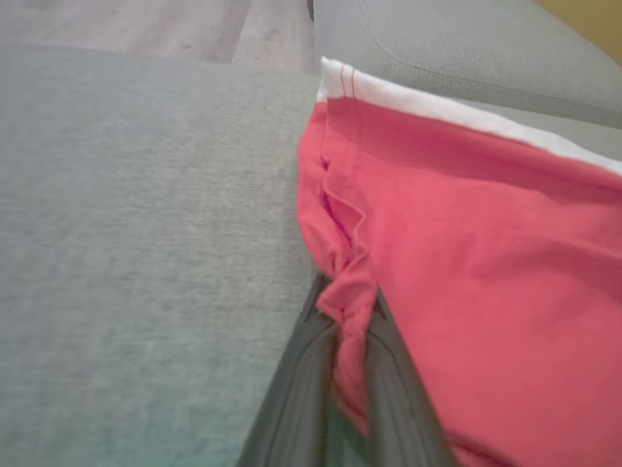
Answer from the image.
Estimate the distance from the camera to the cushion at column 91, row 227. 11.8 centimeters.
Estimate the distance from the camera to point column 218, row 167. 14.6 centimeters.
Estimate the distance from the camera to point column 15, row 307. 9.7 centimeters.
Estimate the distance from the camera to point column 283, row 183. 14.3 centimeters.
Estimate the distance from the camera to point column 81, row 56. 20.7 centimeters.
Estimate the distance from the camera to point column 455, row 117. 14.1 centimeters.
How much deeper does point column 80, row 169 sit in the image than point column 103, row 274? 3.1 centimeters.
